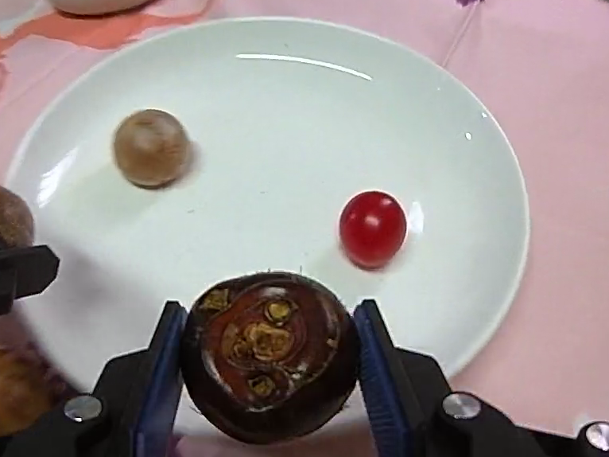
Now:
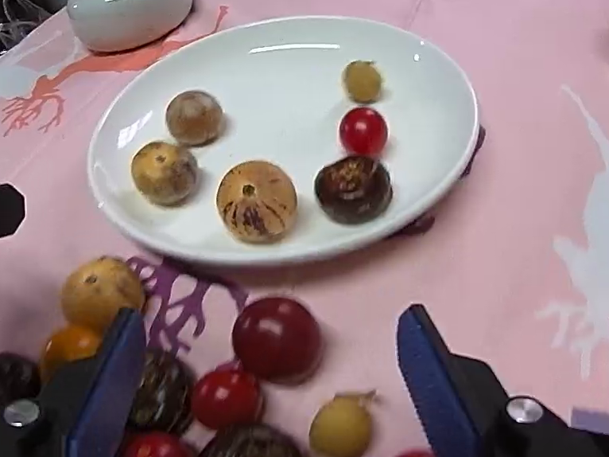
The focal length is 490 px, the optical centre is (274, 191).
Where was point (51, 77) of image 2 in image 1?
[2, 36]
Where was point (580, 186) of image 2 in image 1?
out of view
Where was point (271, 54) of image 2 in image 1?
[269, 64]
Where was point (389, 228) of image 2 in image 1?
hidden
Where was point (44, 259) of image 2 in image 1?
out of view
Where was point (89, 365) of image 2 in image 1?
on the gripper
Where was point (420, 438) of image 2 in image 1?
out of view
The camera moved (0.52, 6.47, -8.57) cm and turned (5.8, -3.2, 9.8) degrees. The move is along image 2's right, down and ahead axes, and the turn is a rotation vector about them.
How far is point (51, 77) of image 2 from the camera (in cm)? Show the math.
Same point in image 1: (2, 36)
Lens distortion: too large to triangulate
Depth ≈ 48.0 cm
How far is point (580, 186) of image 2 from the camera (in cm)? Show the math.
Same point in image 1: out of view, so can't triangulate
Depth ≈ 25.8 cm
